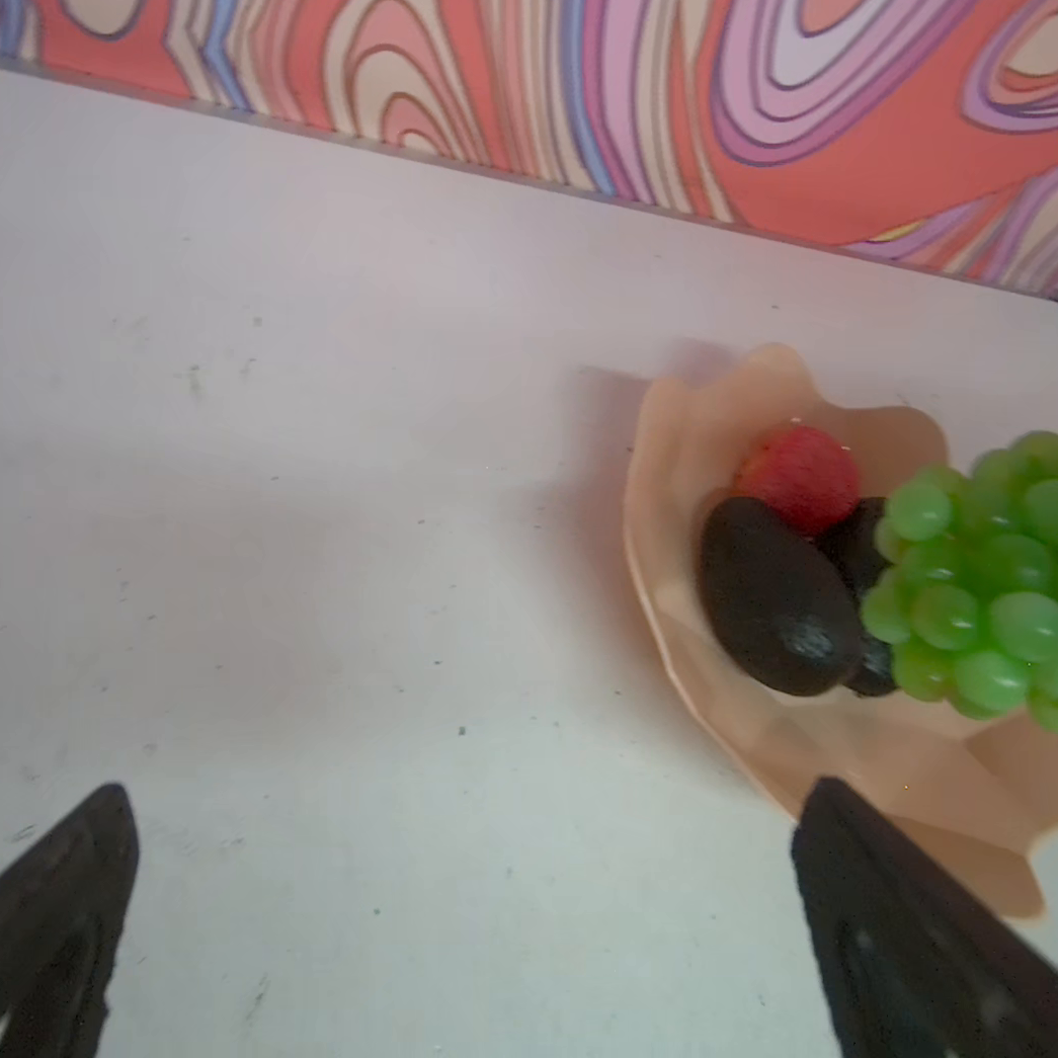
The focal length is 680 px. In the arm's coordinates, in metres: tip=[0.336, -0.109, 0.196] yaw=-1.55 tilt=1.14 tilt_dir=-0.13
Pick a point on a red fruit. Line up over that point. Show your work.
Red fruit: at (804, 473)
Going straight down, the gripper lands at: (296, 929)
Gap right in the image ~ 0.219 m
Gap up in the image ~ 0.174 m
Image right, in the arm's axes = (cos(yaw), sin(yaw)) = (cos(-1.55), sin(-1.55)) = (0.021, -1.000)
Image up, in the arm's axes = (-sin(yaw), cos(yaw)) = (1.000, 0.021)
Move = gap right * image right + gap up * image up = 0.219 * (0.021, -1.000) + 0.174 * (1.000, 0.021) = (0.179, -0.215) m
New position = tip + move = (0.336, -0.109) + (0.179, -0.215) = (0.515, -0.324) m
Distance to move = sqrt(0.179**2 + (-0.215)**2) = 0.280 m
Lined up to begin with (within 0.02 m)? 0.280 >= 0.02, so no
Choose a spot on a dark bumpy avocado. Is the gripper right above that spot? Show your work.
Dark bumpy avocado: at (777, 599)
Going straight down, the gripper lands at: (296, 929)
Gap right in the image ~ 0.193 m
Gap up in the image ~ 0.114 m
Image right, in the arm's axes = (cos(yaw), sin(yaw)) = (cos(-1.55), sin(-1.55)) = (0.021, -1.000)
Image up, in the arm's axes = (-sin(yaw), cos(yaw)) = (1.000, 0.021)
Move = gap right * image right + gap up * image up = 0.193 * (0.021, -1.000) + 0.114 * (1.000, 0.021) = (0.118, -0.191) m
New position = tip + move = (0.336, -0.109) + (0.118, -0.191) = (0.454, -0.300) m
Distance to move = sqrt(0.118**2 + (-0.191)**2) = 0.225 m
Lined up (within 0.02 m)? 0.225 >= 0.02, so no
